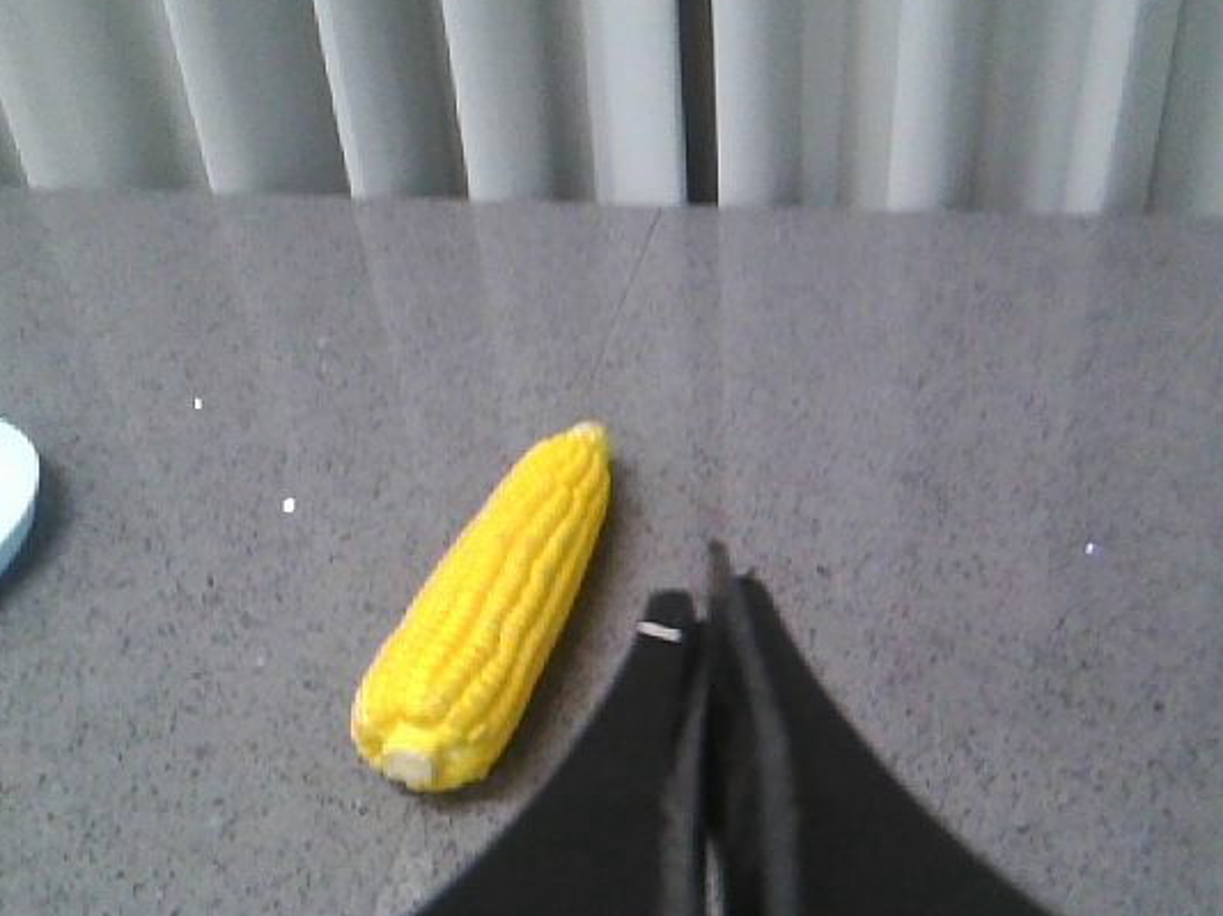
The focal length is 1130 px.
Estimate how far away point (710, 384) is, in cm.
57.1
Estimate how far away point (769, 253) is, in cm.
70.1
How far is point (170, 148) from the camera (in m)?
0.844
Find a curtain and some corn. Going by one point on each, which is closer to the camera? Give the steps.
Curtain: pixel (700, 12), depth ~ 72.7 cm
Corn: pixel (489, 609), depth ~ 36.9 cm
Compare the depths: 36.9 < 72.7
Closer to the camera: corn
